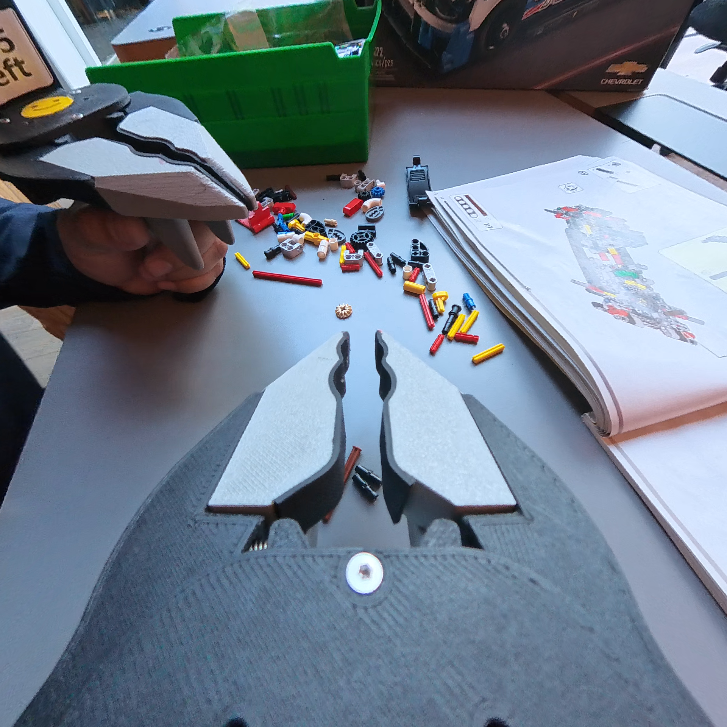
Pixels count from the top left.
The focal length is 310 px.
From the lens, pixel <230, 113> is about 314 mm away.
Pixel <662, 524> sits 143 mm from the camera.
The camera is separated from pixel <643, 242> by 229 mm.
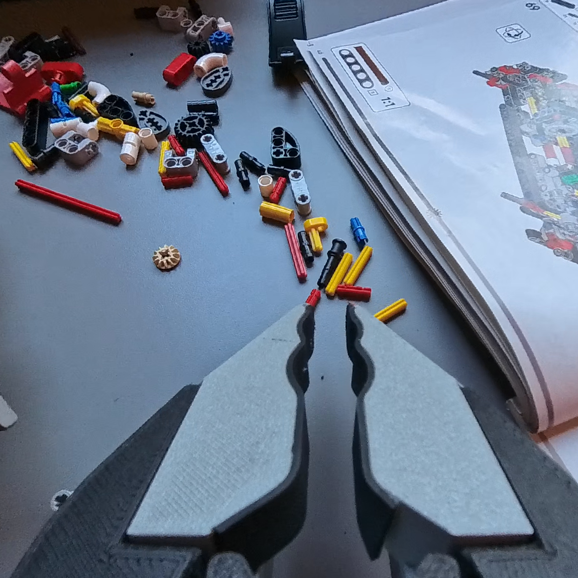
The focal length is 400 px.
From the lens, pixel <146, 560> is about 58 mm away.
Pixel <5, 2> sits 339 mm from the camera.
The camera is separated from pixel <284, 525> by 66 mm.
